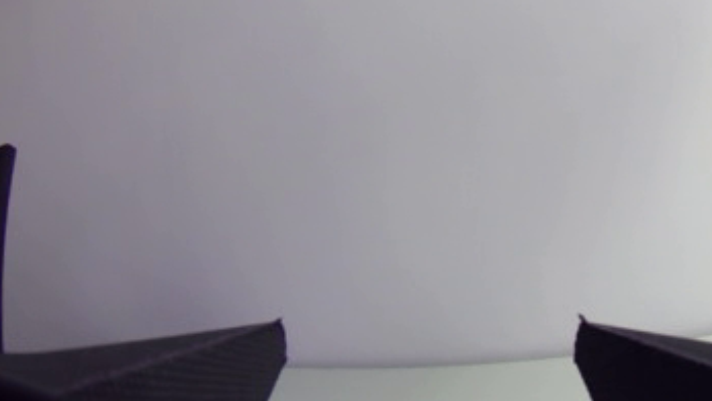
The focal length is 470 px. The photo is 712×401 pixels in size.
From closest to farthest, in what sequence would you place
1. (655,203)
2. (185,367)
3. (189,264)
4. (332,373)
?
1. (185,367)
2. (655,203)
3. (332,373)
4. (189,264)

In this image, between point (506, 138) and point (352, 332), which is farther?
point (352, 332)

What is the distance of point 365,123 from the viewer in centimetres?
79.6

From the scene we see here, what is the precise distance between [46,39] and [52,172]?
1.196ft

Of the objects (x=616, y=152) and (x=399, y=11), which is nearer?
(x=616, y=152)

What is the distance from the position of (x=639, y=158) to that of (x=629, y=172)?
1.27 inches

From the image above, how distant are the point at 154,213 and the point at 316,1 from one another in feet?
1.75

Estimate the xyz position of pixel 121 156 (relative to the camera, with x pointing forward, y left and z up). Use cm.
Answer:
(93.2, 52.0, 9.7)

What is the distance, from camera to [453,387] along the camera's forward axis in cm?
66.7

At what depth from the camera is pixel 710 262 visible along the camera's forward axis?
0.65m

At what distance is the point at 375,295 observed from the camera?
2.645 ft

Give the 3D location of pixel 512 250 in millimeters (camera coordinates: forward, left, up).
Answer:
(745, -261, -84)

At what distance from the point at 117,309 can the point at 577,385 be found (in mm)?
958

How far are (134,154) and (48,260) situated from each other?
43.3cm

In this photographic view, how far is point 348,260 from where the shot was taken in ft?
2.67

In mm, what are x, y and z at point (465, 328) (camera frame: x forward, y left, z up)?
(768, -186, -222)

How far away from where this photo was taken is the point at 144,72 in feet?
2.98

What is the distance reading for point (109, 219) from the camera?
95.1cm

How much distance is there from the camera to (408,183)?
78.4 centimetres

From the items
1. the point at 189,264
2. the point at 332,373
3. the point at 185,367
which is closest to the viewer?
the point at 185,367

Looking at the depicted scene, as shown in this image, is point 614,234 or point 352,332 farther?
point 352,332

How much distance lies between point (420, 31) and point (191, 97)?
1.519 ft

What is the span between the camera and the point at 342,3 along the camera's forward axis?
0.80m
